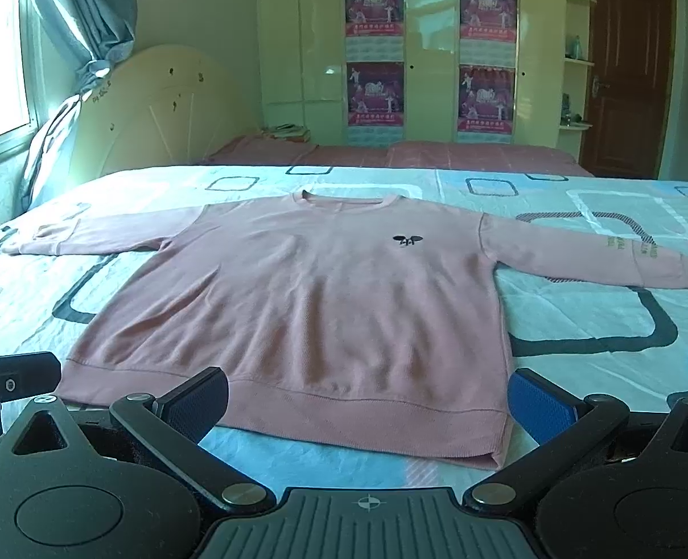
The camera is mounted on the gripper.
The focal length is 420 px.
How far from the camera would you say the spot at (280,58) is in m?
2.65 m or so.

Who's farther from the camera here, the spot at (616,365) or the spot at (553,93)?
The farther one is the spot at (553,93).

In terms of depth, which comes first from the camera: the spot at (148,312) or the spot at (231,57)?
The spot at (148,312) is closer.

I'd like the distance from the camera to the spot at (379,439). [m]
It's about 0.32 m away.

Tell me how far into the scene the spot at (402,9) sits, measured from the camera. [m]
2.35 m.

